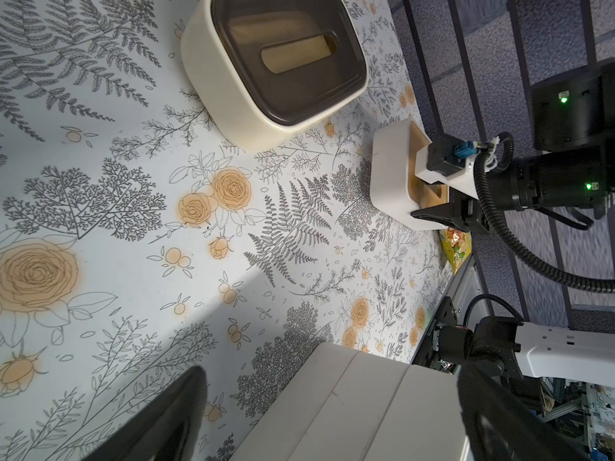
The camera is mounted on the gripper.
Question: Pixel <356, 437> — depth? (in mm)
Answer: 198

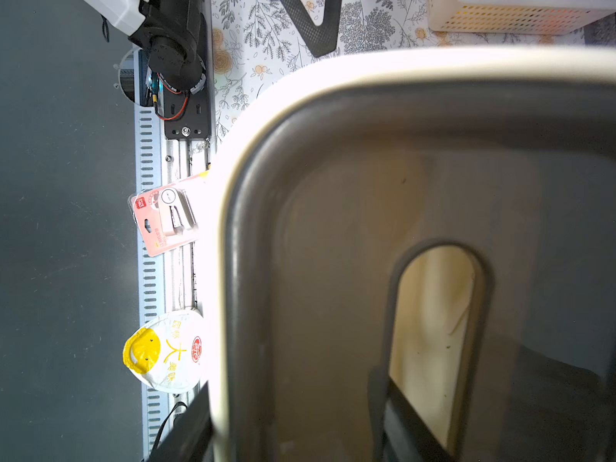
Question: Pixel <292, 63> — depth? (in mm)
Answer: 455

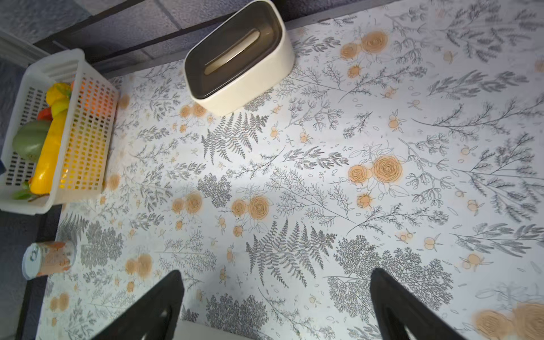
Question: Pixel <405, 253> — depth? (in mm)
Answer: 264

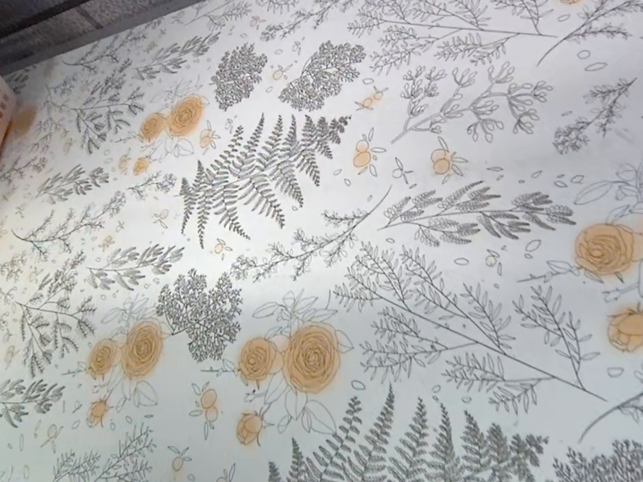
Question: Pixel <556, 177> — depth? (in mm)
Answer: 317

